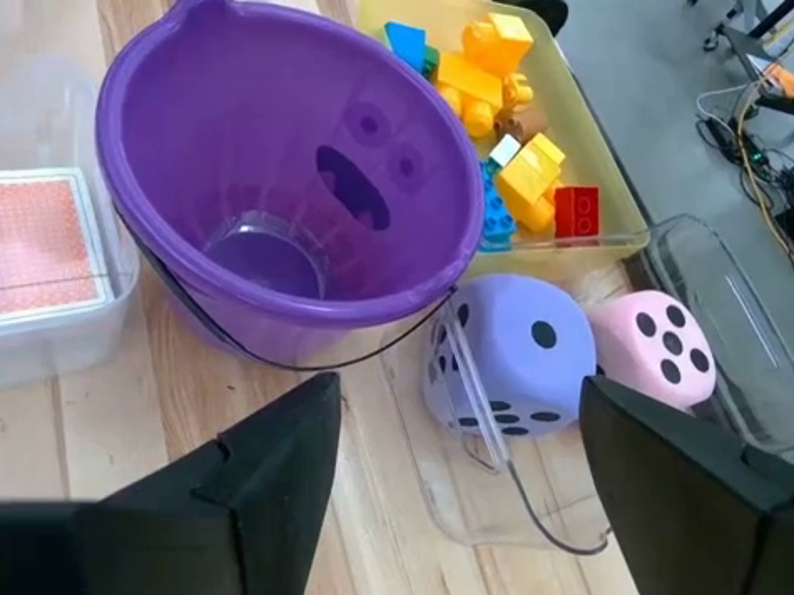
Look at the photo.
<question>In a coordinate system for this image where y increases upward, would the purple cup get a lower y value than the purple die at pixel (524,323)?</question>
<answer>No.</answer>
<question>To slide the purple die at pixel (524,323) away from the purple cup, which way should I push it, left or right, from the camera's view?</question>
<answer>Right.</answer>
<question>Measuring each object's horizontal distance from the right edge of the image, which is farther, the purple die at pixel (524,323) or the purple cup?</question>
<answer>The purple cup.</answer>
